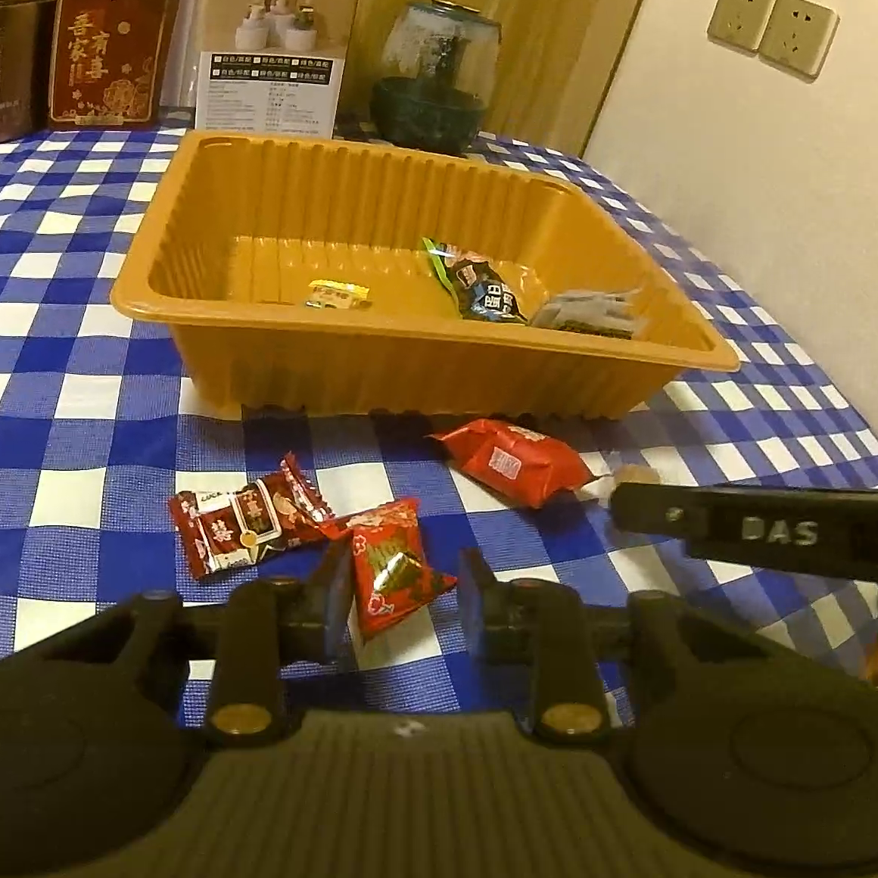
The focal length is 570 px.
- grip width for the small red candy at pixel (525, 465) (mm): 27
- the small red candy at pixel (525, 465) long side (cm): 6.2
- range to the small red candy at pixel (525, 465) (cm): 21.0
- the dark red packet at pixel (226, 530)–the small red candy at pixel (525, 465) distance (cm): 11.1
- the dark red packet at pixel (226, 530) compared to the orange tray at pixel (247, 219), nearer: dark red packet
